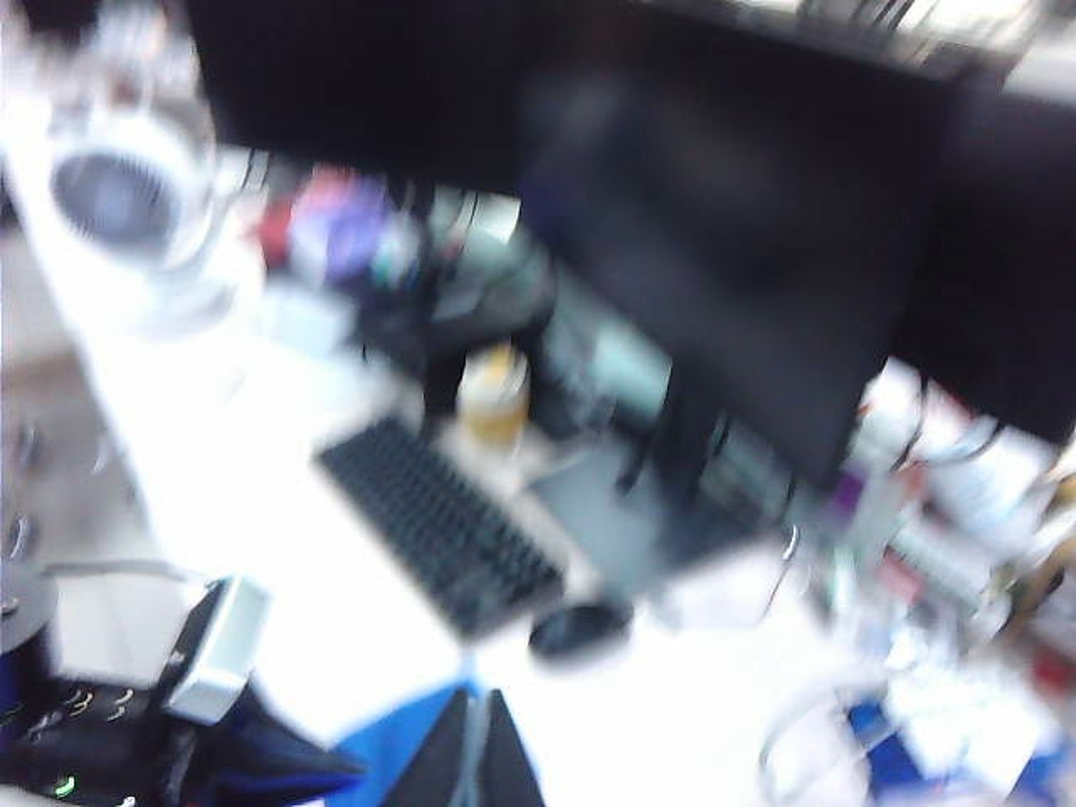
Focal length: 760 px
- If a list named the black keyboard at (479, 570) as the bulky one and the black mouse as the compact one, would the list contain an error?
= no
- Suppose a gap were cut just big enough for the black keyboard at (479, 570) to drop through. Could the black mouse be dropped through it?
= yes
